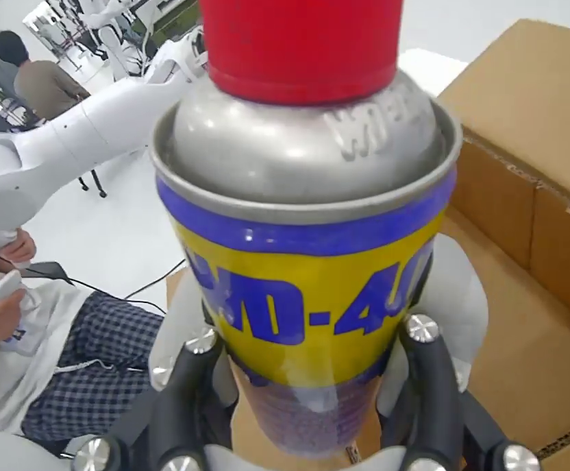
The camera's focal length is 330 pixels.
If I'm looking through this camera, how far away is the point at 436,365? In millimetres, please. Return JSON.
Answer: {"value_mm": 74}
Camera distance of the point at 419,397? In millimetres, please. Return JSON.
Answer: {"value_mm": 71}
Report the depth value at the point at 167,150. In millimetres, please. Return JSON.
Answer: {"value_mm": 72}
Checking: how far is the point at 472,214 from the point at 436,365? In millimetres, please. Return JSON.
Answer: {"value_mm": 380}
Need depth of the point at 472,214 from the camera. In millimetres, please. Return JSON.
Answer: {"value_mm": 393}
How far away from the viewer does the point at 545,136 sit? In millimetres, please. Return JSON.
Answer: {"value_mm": 241}
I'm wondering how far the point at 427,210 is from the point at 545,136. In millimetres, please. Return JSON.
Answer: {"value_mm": 268}
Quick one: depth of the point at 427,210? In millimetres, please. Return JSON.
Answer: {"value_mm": 60}
